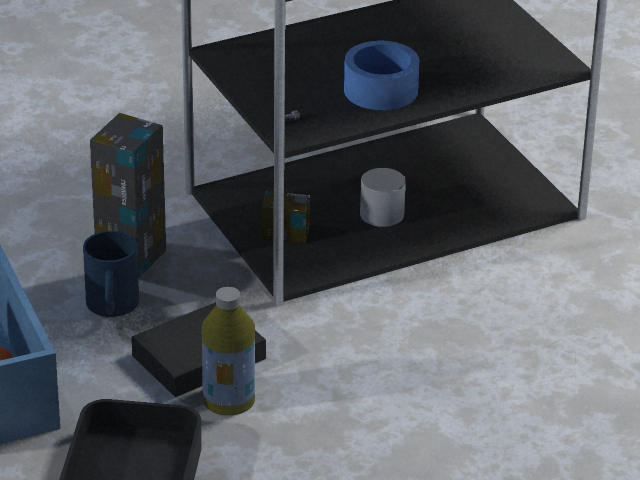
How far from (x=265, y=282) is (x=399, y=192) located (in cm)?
23.7

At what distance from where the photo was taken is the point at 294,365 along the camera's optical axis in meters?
3.028

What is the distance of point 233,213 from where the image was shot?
3.293 m

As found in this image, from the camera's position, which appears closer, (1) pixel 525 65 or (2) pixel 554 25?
(1) pixel 525 65

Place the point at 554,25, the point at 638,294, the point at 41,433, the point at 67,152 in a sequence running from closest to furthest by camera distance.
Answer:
the point at 41,433 < the point at 638,294 < the point at 67,152 < the point at 554,25

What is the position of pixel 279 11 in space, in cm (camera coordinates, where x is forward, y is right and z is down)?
(287.0, -5.0, -28.0)

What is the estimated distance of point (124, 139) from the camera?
3082mm

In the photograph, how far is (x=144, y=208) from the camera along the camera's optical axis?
3.132 metres

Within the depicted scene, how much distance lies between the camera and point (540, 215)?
330.0 centimetres

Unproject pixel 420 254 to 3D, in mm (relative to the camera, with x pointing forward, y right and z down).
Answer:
(3218, 138, 20)

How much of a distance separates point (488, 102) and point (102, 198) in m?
0.529

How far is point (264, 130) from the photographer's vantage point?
304.5 centimetres

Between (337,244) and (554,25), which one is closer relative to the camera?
(337,244)

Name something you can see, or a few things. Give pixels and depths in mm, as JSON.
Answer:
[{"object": "mug", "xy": [111, 273], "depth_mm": 3054}]

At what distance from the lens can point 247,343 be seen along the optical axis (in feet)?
9.484

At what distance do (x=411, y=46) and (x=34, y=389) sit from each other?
745 mm

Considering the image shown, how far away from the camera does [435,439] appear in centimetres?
291.1

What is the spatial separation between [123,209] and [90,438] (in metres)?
0.362
